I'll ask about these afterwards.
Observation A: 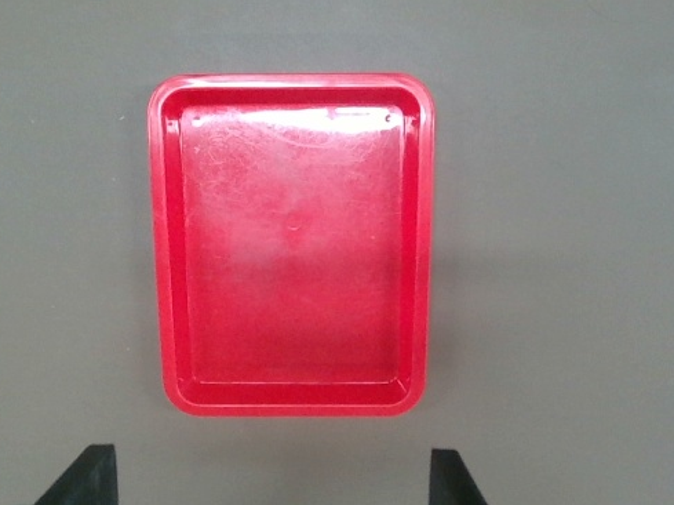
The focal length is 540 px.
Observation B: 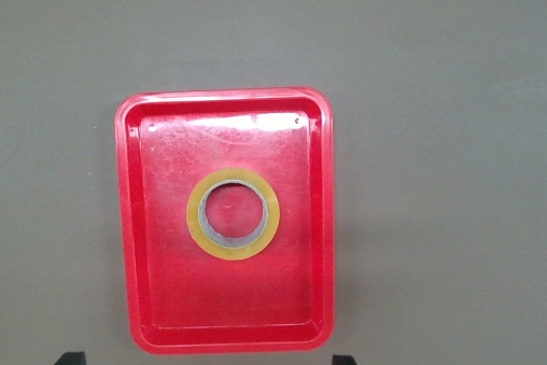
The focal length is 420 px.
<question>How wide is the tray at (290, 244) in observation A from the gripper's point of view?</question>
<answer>That'd be about 26.5 cm.</answer>
